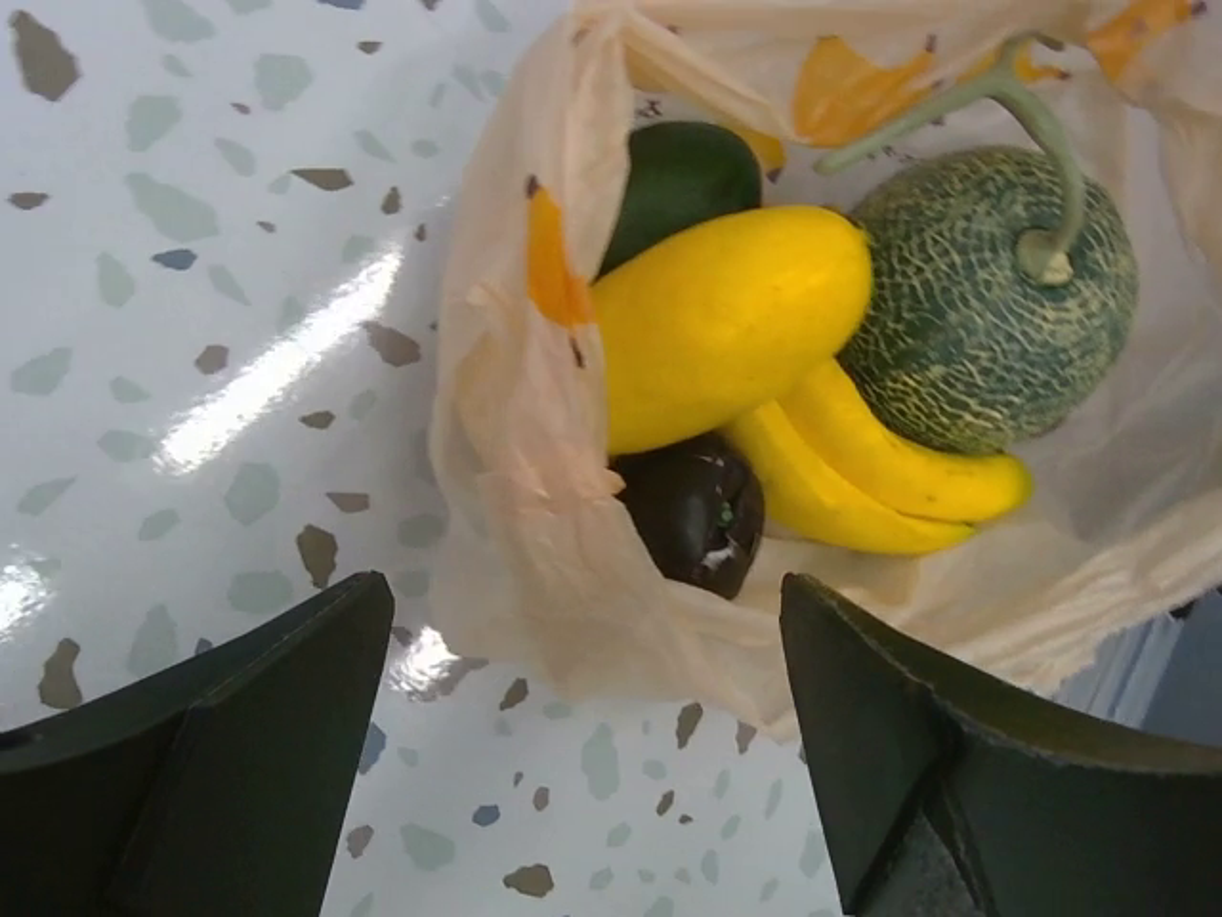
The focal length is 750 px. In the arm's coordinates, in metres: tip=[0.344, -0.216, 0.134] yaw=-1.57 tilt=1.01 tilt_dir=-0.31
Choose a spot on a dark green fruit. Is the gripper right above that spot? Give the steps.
Dark green fruit: pixel (678, 176)
Where the gripper would land: (528, 579)
Offset right in the image ≈ 0.060 m
Offset up in the image ≈ 0.126 m
Image right, in the arm's axes = (cos(yaw), sin(yaw)) = (cos(-1.57), sin(-1.57)) = (0.001, -1.000)
Image up, in the arm's axes = (-sin(yaw), cos(yaw)) = (1.000, 0.001)
Move = offset right · image right + offset up · image up = 0.060 · (0.001, -1.000) + 0.126 · (1.000, 0.001) = (0.126, -0.060) m
Target = tip + move = (0.344, -0.216) + (0.126, -0.060) = (0.470, -0.276) m
Distance to move = √(0.126² + (-0.060)²) = 0.140 m
Lined up (within 0.02 m)? 0.140 ≥ 0.02, so no
